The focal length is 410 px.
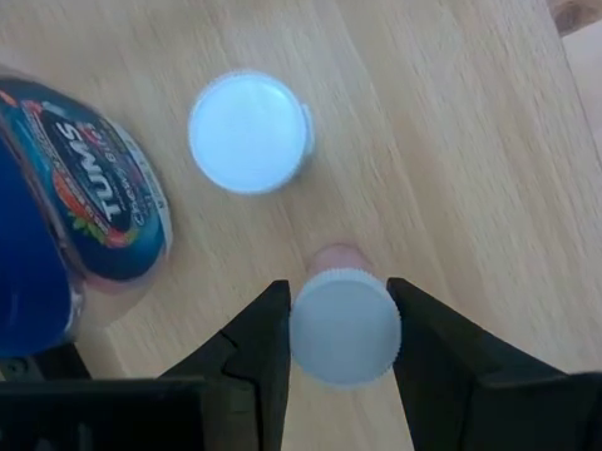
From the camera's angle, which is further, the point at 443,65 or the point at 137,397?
the point at 443,65

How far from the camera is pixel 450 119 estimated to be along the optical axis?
0.474 feet

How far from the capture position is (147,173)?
0.139 metres

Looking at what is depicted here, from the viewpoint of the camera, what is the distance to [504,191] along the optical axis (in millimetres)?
146

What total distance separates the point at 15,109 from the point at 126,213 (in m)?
0.036

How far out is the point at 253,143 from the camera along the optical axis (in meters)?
0.087

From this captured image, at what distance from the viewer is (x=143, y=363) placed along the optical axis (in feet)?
0.543

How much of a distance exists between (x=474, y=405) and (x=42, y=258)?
86 millimetres

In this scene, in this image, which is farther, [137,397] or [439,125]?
[439,125]

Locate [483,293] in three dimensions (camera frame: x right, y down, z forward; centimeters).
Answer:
(6.8, 2.5, 15.1)

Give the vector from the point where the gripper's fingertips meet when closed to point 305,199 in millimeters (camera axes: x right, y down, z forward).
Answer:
(-8, -30, 42)

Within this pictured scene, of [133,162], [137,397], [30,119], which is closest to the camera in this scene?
[137,397]

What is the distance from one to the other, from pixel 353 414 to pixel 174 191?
0.112 meters

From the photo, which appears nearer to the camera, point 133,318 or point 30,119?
point 30,119

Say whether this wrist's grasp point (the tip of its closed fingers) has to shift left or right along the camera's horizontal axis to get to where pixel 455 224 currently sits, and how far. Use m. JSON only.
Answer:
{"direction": "right", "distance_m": 0.047}

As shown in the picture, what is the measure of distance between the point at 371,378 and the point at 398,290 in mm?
22

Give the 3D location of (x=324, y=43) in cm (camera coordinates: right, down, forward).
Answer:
(0.8, -6.5, 14.4)

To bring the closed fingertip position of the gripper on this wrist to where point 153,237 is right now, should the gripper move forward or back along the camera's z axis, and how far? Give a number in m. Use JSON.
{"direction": "forward", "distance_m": 0.019}

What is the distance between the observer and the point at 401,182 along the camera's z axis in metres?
0.148

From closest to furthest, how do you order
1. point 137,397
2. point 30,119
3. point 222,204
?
point 137,397
point 30,119
point 222,204

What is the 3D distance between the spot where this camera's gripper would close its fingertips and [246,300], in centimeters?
5.9

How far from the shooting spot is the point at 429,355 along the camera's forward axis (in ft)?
0.251

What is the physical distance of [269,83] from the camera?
86mm

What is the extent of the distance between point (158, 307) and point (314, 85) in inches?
4.12

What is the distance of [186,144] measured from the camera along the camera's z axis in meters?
0.152

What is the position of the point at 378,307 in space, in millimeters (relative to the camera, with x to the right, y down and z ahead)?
(17, 18, 88)

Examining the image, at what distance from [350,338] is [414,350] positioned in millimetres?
14
